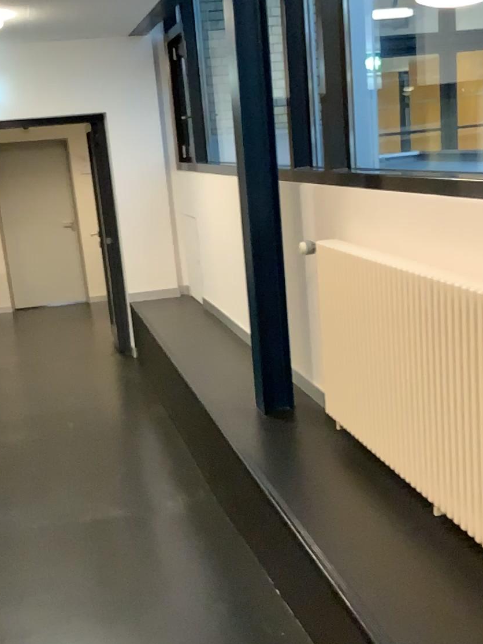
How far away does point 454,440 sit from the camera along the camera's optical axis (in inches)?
106

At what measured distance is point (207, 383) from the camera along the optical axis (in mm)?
4833

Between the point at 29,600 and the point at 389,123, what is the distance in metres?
2.62

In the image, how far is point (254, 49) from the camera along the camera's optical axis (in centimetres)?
417

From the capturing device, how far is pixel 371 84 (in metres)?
4.03

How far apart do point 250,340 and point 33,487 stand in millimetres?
1490

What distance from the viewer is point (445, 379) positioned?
2.71 m

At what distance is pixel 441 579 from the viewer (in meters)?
2.61

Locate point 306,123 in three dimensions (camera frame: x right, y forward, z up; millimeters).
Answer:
(282, 4046, 854)

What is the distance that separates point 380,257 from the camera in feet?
10.4

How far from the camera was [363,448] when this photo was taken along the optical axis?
3.63 metres

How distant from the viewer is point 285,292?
437 cm

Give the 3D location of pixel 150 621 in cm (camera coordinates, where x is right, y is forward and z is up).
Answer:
(-33, 327, -108)

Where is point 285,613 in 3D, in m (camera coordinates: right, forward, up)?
(0.15, 3.18, -1.02)
